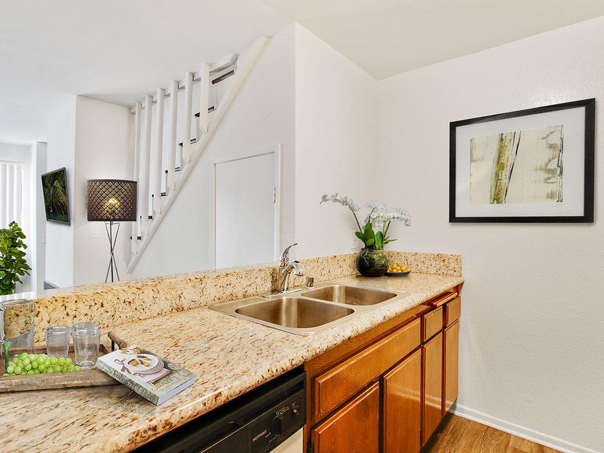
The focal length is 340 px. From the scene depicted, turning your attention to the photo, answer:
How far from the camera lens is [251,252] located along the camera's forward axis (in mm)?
2265

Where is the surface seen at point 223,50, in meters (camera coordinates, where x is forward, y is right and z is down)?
(2.31, -0.53, -1.19)

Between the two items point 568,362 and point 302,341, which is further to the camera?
point 568,362

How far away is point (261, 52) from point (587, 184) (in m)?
2.04

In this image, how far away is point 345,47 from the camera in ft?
7.15

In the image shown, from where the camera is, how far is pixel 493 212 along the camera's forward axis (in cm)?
209

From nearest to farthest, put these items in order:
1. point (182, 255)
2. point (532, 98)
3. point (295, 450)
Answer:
1. point (295, 450)
2. point (532, 98)
3. point (182, 255)

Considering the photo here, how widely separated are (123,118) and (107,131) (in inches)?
8.3

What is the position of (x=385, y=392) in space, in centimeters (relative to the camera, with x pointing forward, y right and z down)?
(137, 34, 68)

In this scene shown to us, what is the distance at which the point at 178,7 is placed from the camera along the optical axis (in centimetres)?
184

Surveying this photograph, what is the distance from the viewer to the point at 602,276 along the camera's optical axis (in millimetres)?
1757

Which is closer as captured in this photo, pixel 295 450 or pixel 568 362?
pixel 295 450

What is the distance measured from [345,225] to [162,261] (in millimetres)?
1762

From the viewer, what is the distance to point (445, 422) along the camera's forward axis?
7.03 ft

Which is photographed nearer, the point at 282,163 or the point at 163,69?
the point at 282,163

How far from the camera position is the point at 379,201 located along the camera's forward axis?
103 inches

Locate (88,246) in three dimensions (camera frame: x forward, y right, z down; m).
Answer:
(3.35, -2.06, 0.19)

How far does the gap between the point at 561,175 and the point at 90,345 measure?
2.32 meters

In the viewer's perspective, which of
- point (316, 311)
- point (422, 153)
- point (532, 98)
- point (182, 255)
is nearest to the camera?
point (316, 311)

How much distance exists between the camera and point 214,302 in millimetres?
1513

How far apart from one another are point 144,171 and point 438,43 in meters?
2.82

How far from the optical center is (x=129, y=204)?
3039 mm

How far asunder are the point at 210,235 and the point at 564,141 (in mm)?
2325
